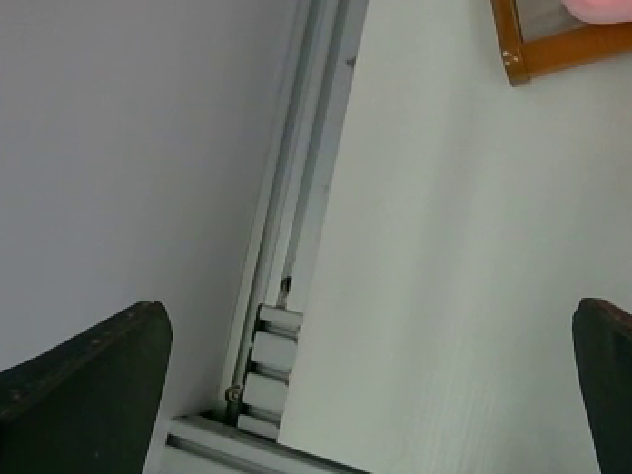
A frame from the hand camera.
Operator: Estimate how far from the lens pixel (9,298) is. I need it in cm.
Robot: 37.4
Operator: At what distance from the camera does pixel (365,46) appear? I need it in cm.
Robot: 47.4
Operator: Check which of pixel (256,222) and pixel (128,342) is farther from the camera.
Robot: pixel (256,222)
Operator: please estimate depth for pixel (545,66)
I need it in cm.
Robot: 40.1
